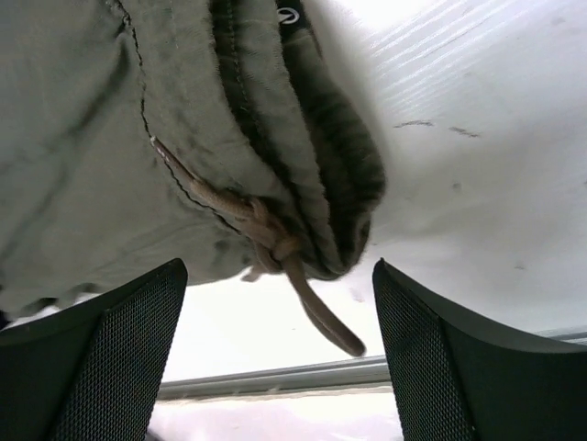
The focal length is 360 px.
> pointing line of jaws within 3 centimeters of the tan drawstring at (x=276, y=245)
Yep
